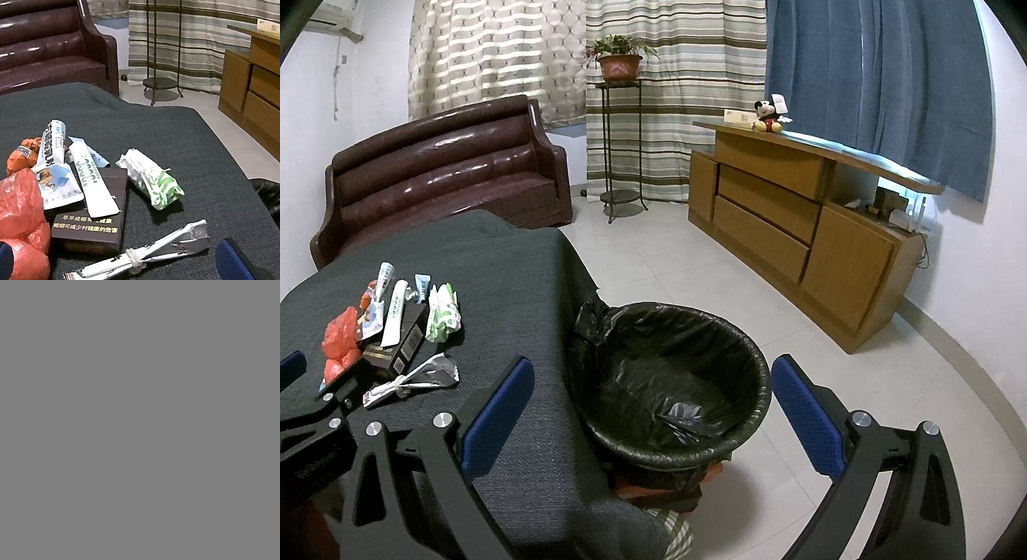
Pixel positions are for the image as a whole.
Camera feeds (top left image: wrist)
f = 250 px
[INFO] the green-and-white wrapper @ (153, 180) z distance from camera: 8.1 inches
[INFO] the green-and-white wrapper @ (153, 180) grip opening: 1.1 inches
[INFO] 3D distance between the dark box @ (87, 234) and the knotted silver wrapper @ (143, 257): 1.6 inches
